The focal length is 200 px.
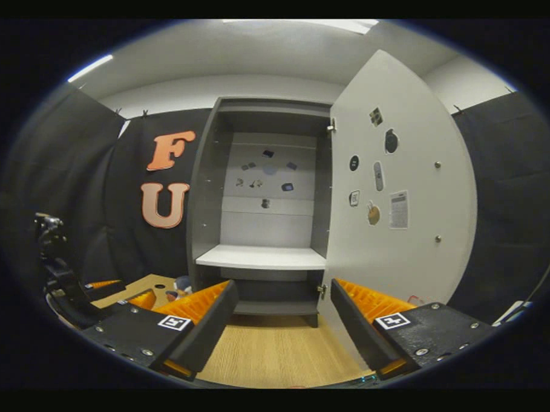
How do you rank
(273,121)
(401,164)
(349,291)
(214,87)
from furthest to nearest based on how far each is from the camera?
(214,87)
(273,121)
(401,164)
(349,291)

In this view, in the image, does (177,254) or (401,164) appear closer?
(401,164)

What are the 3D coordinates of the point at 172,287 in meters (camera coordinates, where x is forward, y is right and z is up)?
(0.812, -0.531, -0.470)

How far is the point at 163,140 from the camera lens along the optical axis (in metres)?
0.962

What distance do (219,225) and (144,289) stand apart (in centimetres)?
55.7

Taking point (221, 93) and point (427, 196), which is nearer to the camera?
point (427, 196)

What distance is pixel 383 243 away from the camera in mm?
255

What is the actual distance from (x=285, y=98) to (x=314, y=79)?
5.775 ft

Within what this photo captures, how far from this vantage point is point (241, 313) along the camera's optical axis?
0.545m

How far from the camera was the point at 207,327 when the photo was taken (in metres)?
0.079

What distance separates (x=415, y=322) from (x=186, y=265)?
43.56 inches

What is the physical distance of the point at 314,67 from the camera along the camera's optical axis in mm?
1583

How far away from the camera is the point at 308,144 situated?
83.7 cm

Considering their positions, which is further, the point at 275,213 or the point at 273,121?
the point at 275,213

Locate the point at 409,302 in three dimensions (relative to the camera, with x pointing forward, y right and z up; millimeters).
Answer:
(167, 165, -135)

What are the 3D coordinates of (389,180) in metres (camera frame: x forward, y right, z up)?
(0.250, 0.171, 0.043)

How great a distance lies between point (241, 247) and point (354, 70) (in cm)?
231.7

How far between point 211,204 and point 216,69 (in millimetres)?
2004

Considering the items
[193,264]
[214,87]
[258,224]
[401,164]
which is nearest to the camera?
[401,164]

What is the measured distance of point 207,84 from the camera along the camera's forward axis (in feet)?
5.169

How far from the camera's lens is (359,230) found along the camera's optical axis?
34.1 centimetres

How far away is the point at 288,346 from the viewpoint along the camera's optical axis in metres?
0.455

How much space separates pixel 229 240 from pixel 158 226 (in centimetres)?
46.7
